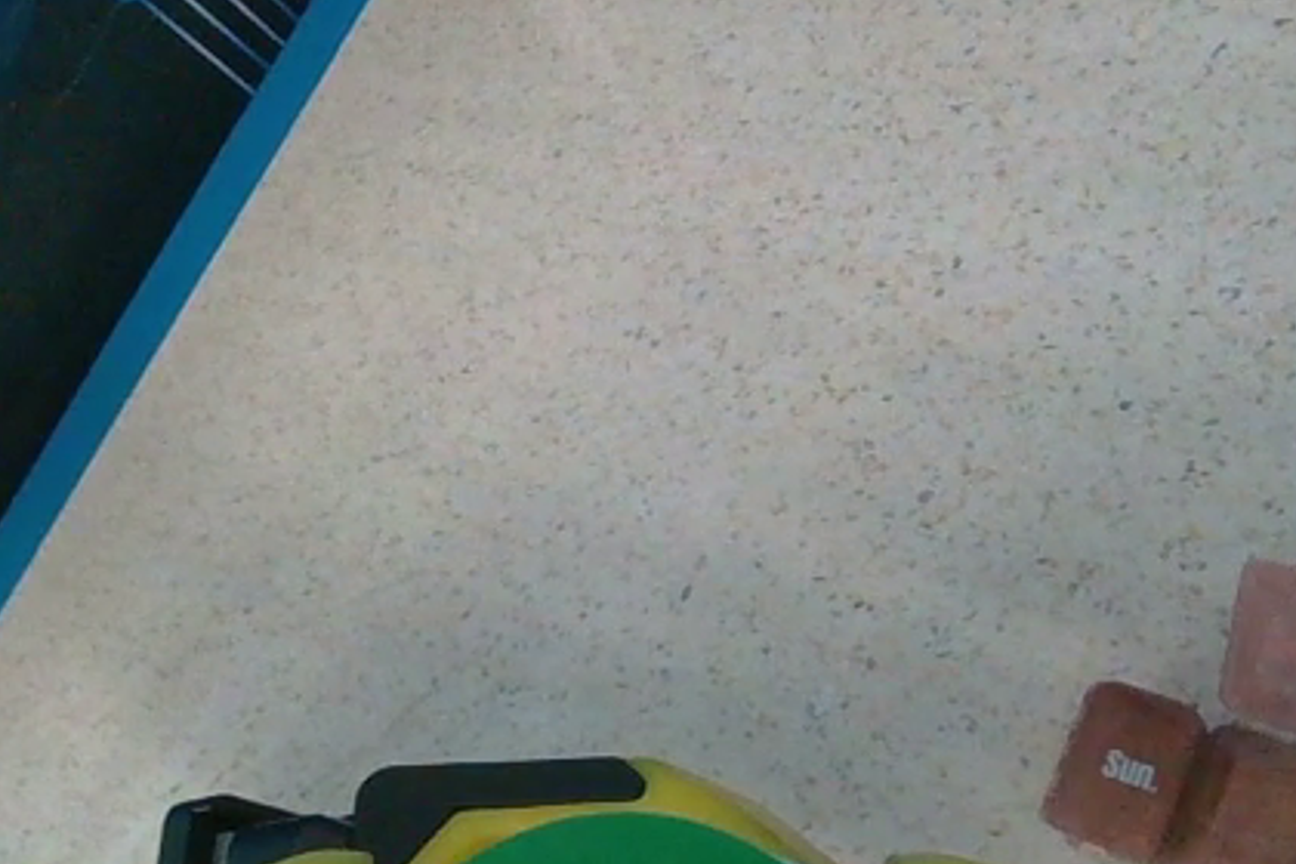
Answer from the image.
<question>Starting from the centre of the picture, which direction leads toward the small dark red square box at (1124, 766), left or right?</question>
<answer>right</answer>
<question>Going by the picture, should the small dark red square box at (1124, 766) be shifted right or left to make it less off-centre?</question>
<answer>left</answer>
